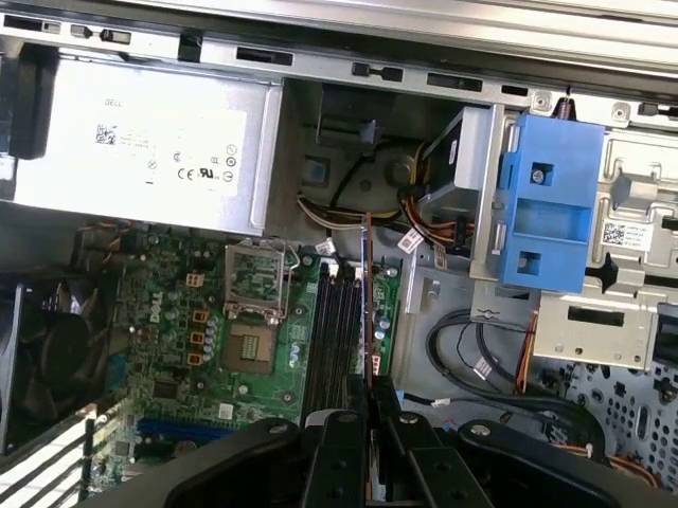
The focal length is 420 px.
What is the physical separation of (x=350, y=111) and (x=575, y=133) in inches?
4.30

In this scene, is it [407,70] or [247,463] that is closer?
[247,463]

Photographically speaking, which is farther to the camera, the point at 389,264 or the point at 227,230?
the point at 389,264

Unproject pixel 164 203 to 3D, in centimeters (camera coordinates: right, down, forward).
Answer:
(-8.8, -2.8, 21.1)

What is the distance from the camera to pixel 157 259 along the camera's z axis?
0.353 metres

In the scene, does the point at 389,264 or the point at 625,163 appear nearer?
the point at 625,163

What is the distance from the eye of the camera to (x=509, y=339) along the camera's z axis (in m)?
0.365

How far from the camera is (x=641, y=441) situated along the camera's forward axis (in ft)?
0.862

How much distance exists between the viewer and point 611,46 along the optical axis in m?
0.190

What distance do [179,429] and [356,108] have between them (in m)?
0.300

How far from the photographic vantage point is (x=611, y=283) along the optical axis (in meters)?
0.206

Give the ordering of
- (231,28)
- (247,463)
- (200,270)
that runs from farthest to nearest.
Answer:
(200,270) > (231,28) > (247,463)

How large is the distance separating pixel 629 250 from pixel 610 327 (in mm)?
40

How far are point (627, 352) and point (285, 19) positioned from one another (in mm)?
234

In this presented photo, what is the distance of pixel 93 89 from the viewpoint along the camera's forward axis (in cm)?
20.9

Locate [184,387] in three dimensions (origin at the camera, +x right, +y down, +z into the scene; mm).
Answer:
(-133, 110, 356)

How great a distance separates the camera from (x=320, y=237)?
36.1 cm

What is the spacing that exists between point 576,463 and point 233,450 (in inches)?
3.01

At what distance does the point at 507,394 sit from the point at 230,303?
24.0 cm

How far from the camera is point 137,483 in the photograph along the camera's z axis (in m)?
0.082

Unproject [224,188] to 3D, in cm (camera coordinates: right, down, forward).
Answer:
(-5.8, -3.5, 21.0)

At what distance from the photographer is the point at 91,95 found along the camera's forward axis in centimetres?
20.9

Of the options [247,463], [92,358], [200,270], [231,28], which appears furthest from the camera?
[200,270]
